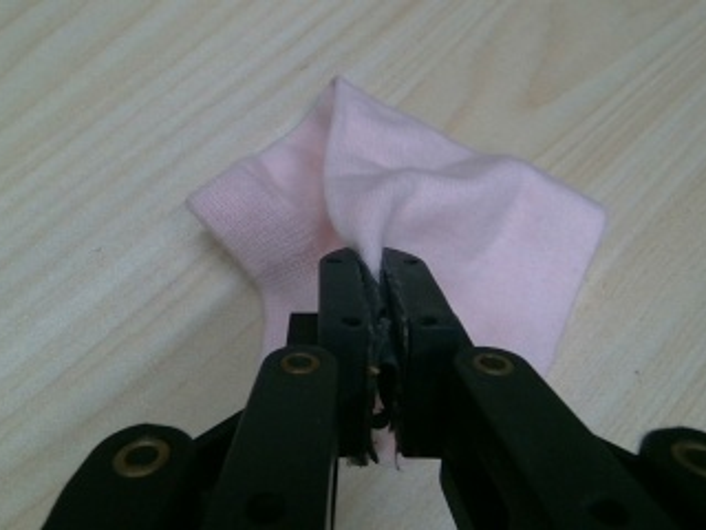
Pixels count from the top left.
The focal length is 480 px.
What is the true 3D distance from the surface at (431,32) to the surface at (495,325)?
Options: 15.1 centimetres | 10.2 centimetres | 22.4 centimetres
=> 10.2 centimetres
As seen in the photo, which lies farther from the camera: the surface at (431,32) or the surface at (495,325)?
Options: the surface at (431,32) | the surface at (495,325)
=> the surface at (431,32)
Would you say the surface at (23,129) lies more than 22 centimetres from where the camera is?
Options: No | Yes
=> No
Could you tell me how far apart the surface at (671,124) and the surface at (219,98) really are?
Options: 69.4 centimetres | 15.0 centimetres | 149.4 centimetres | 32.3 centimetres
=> 15.0 centimetres
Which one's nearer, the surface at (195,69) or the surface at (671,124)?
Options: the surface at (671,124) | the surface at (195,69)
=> the surface at (195,69)
